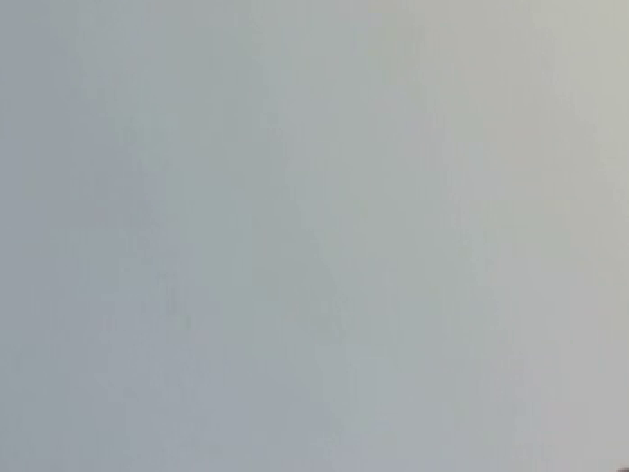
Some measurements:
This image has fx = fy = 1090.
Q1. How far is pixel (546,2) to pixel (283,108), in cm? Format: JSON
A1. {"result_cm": 9.1}

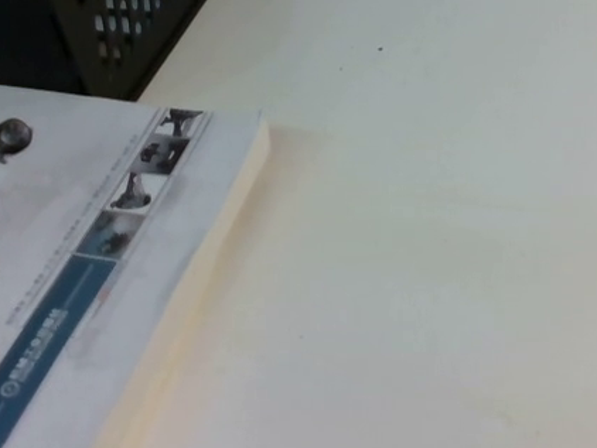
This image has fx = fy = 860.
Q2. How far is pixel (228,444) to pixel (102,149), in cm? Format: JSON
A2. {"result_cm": 15.8}

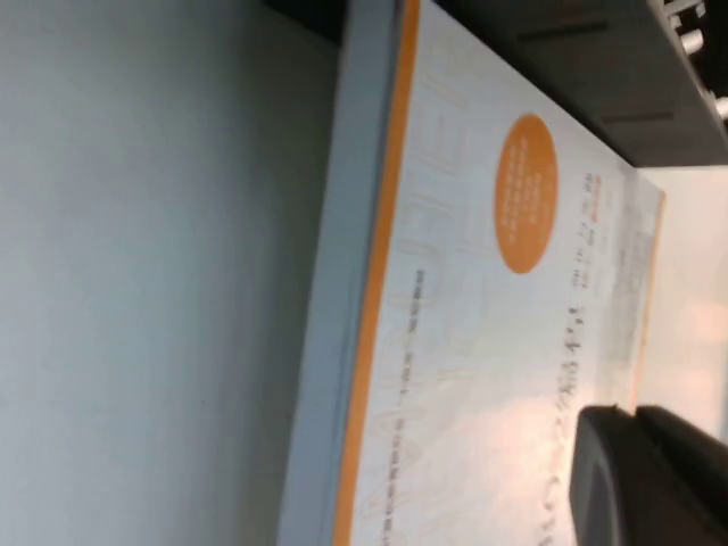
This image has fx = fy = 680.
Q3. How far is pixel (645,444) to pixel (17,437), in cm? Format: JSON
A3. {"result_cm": 12.6}

